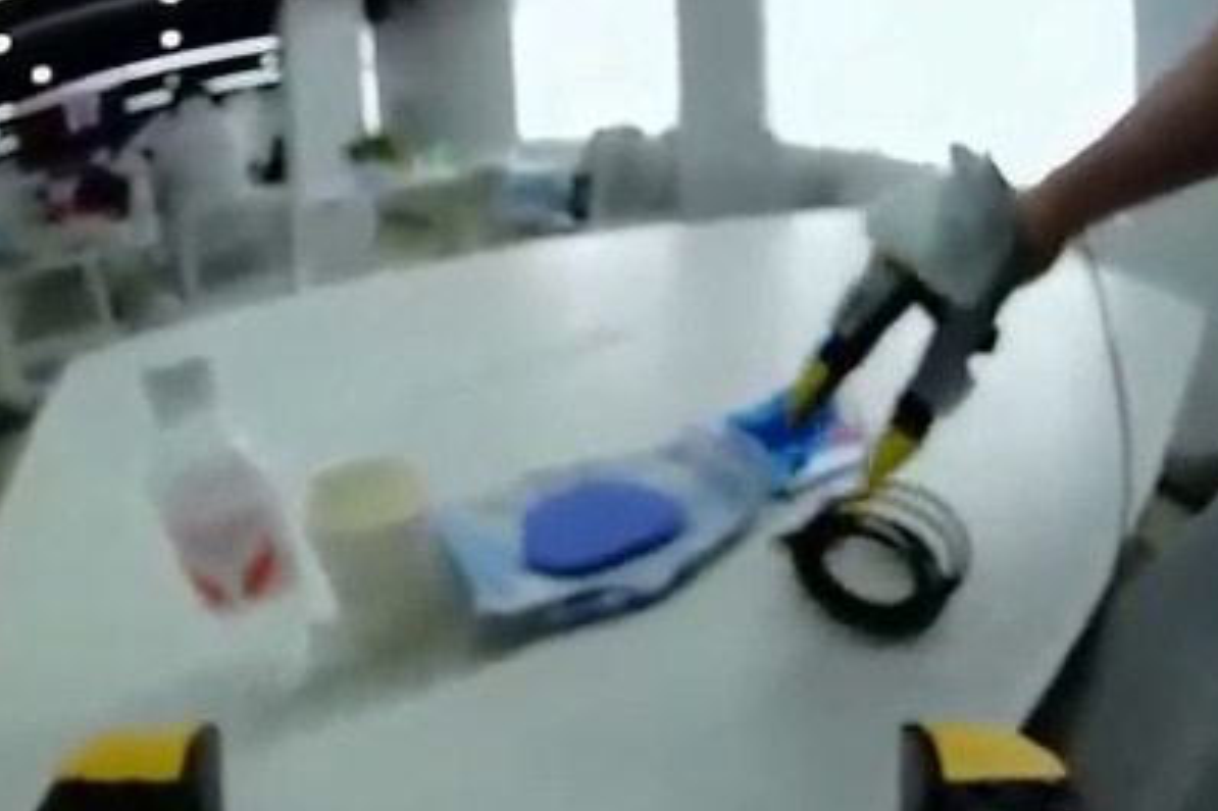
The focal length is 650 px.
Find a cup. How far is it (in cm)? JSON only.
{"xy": [393, 583], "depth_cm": 31.4}
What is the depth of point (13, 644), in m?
0.32
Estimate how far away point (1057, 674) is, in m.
0.27
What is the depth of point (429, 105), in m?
5.12
